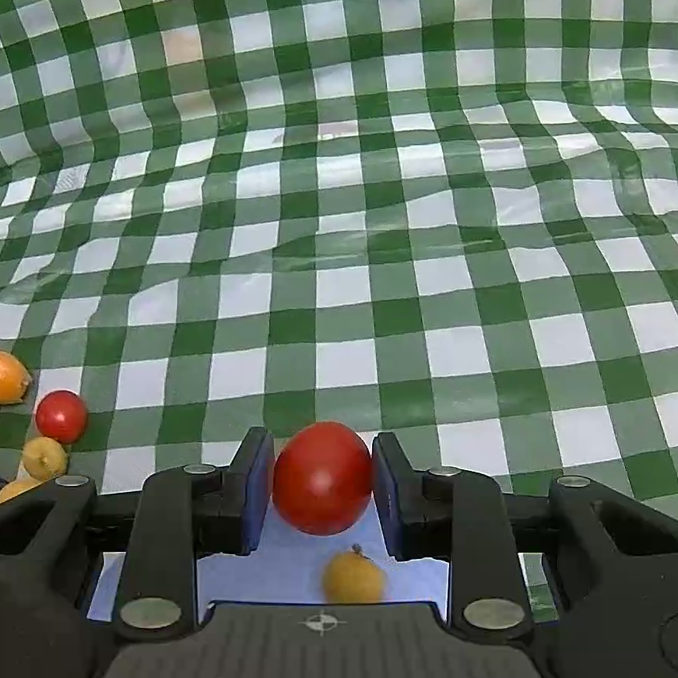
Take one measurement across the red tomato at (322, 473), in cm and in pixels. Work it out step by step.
True size ≈ 2.9 cm
Edge pixels: (318, 536), (327, 421)
Size in pixels = √((327 − 318)² + (536 − 421)²) = 115 px
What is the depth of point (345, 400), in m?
0.303
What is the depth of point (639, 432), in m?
0.267
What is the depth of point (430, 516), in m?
0.095
